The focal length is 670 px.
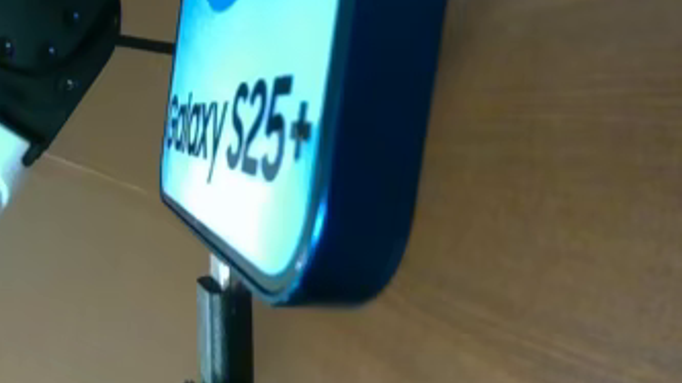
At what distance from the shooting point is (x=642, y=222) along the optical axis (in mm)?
417

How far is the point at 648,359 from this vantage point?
382 millimetres

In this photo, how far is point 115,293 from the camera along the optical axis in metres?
0.85

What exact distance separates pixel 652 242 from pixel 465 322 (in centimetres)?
15.7

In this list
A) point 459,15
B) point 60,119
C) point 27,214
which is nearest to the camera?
point 60,119

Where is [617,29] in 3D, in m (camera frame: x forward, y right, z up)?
(0.492, 0.189, 0.113)

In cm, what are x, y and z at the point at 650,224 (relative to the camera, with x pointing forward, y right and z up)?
(41.2, 17.5, -1.8)

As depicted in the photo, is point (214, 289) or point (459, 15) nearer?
point (214, 289)

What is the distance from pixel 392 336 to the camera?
1.962 ft

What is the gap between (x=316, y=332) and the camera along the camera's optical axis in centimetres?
72.7

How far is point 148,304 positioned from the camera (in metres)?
0.87

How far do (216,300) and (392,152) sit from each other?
4.7 cm

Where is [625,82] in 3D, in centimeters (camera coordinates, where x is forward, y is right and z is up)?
(46.7, 18.4, 7.2)

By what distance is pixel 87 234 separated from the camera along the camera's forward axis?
83.5 cm

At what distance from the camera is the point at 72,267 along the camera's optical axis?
0.83 m

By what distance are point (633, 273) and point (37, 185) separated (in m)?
0.68

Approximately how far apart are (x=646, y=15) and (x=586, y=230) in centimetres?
15.1

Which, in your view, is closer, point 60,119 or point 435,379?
point 60,119

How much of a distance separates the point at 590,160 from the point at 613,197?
36 millimetres

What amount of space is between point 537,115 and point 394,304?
207 mm

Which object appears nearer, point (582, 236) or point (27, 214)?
point (582, 236)

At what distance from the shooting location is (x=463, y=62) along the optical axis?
65.7 centimetres

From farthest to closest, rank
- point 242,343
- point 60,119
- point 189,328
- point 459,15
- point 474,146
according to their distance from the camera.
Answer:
point 189,328, point 459,15, point 474,146, point 60,119, point 242,343
